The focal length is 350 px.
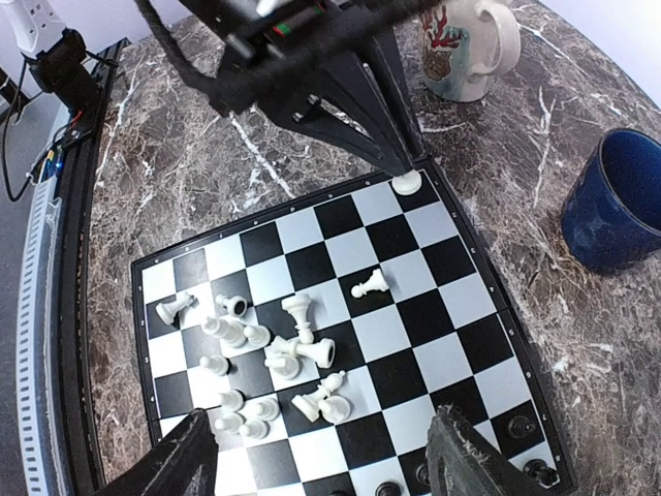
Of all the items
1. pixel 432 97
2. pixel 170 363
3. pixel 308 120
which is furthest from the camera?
pixel 432 97

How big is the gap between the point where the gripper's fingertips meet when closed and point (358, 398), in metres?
0.128

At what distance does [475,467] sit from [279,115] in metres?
0.179

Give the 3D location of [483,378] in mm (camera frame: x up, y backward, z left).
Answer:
(-84, -202, -105)

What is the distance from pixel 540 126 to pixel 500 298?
7.81 inches

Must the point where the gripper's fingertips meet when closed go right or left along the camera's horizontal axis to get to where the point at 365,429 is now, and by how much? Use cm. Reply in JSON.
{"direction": "right", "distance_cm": 2.7}

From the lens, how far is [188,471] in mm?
74

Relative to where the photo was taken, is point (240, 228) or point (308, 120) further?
point (240, 228)

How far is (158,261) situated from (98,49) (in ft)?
2.057

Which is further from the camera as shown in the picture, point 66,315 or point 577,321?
point 66,315

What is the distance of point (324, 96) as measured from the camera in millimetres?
156

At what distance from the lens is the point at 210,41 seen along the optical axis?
0.465 m

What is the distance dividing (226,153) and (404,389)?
10.82 inches

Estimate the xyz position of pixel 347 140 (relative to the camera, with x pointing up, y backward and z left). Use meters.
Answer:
(0.058, -0.183, -0.014)

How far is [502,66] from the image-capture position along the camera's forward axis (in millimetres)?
222

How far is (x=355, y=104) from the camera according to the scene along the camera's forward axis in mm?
151

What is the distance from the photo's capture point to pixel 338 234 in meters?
0.264

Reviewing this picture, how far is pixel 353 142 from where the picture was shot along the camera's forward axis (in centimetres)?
18.3

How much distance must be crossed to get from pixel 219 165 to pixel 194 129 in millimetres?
76

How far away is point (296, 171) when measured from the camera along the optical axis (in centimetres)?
31.8

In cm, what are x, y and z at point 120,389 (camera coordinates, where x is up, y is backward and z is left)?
(-12.1, -25.6, 17.3)

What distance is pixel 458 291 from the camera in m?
0.229

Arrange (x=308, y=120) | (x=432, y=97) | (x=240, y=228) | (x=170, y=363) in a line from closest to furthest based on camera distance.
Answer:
(x=308, y=120) < (x=170, y=363) < (x=240, y=228) < (x=432, y=97)

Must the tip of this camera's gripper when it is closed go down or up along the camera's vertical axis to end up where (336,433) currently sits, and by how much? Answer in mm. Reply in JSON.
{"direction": "down", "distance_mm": 65}

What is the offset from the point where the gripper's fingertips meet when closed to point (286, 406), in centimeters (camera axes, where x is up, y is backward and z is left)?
(-5.2, -12.3, 2.3)

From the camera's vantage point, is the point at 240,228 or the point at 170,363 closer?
the point at 170,363

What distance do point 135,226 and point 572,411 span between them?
417mm
